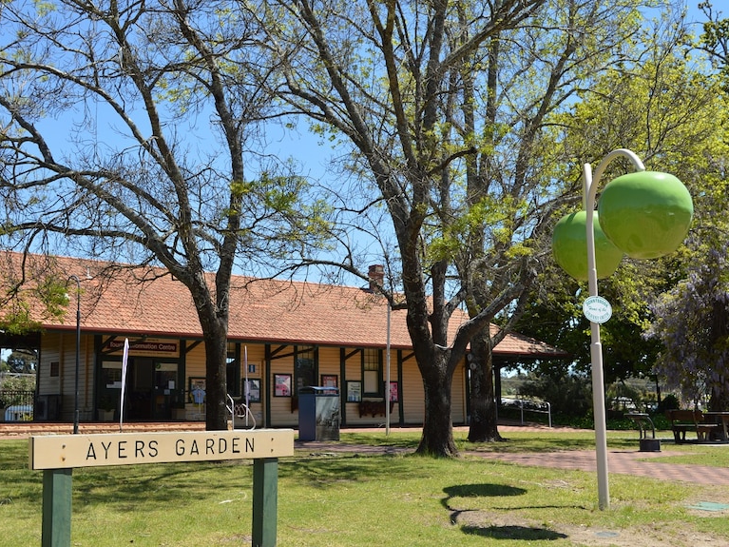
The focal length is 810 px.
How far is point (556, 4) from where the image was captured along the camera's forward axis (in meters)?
14.3

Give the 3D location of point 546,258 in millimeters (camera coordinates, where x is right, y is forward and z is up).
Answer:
(3152, 13962, 262)

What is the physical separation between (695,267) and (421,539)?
18.5 m

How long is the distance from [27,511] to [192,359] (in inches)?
740

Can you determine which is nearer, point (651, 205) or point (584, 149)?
point (651, 205)

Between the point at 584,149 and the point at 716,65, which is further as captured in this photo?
the point at 716,65

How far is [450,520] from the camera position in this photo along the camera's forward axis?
8.53 m

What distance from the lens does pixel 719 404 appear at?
80.6ft

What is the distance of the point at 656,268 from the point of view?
17.1 m

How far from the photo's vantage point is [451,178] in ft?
54.6

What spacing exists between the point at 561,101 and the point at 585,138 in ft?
9.57

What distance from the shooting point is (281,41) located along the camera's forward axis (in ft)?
43.8

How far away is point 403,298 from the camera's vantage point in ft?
53.7

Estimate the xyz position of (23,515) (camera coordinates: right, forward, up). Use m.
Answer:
(-3.65, 8.57, -2.58)

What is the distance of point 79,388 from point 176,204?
15.6m

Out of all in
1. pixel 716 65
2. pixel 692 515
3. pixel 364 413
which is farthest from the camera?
pixel 364 413

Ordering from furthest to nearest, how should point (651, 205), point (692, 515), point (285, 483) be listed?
point (285, 483) → point (692, 515) → point (651, 205)

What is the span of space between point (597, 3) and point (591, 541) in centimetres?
1028

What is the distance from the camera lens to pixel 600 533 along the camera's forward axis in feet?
26.2

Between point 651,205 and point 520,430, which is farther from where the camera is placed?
point 520,430

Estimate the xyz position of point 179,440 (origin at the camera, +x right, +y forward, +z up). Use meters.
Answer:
(-1.47, 6.36, -1.32)

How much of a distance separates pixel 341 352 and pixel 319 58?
60.2ft

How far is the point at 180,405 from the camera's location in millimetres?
26832
